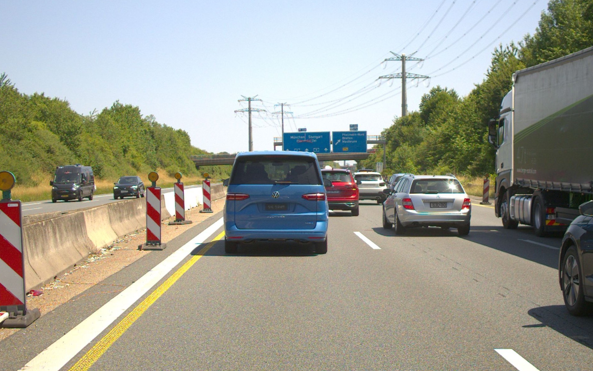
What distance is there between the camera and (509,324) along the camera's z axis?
35.1ft

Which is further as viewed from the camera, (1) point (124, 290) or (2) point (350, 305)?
(1) point (124, 290)

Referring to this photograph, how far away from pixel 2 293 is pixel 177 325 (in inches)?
67.2

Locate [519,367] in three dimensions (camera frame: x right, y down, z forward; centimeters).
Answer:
(173, 140, 833)

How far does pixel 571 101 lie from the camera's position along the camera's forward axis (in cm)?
2284

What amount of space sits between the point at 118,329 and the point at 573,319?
15.2 feet

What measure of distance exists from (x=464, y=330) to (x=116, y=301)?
4257 mm

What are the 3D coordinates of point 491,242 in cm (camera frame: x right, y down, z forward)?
(416, 120, 2289)

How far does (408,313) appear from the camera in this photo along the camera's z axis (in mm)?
11490

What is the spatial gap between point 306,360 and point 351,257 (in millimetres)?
10293

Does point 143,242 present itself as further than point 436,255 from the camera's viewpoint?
Yes

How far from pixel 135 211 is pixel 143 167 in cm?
612

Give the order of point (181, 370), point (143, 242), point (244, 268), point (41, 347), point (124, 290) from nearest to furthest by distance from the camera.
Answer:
point (181, 370) < point (41, 347) < point (124, 290) < point (244, 268) < point (143, 242)

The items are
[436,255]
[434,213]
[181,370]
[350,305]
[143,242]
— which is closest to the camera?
[181,370]

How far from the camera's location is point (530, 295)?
1304 centimetres

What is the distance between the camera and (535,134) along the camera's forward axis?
84.5 ft

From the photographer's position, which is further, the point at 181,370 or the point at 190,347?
the point at 190,347

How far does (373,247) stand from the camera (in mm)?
21121

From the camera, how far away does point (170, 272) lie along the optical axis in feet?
52.5

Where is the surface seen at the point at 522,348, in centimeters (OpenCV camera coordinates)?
(194, 139, 923)

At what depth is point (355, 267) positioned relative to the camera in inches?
669

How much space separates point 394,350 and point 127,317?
3230 mm

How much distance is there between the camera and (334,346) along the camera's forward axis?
30.9ft
